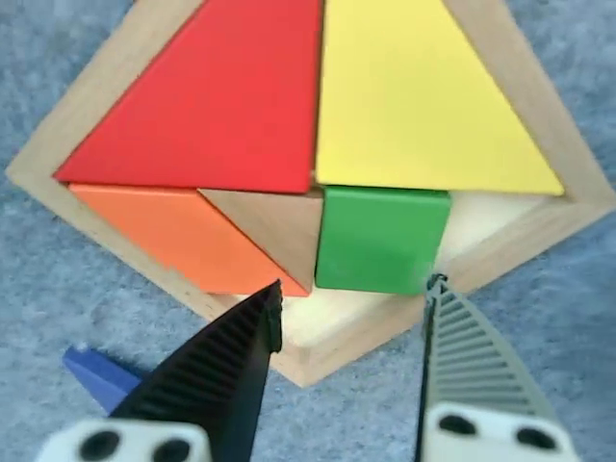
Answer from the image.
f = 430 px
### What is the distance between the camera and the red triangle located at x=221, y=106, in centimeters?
10.6cm

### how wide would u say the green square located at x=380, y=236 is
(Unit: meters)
0.035m

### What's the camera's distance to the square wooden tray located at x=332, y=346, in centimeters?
15.7cm

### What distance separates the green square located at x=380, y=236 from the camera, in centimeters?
12.5cm

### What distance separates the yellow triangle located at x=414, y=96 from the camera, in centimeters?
10.6cm

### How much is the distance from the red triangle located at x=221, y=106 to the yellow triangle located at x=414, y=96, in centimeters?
4.7cm

